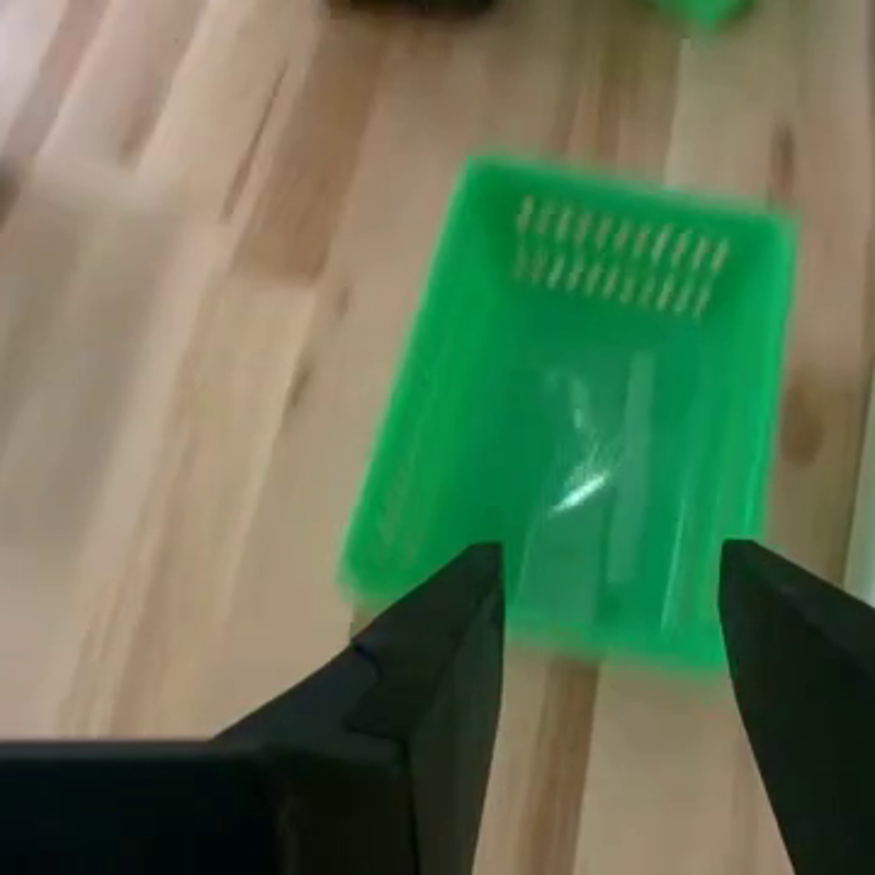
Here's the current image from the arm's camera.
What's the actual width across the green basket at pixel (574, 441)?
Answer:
115 millimeters
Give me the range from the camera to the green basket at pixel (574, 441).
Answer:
298 millimeters
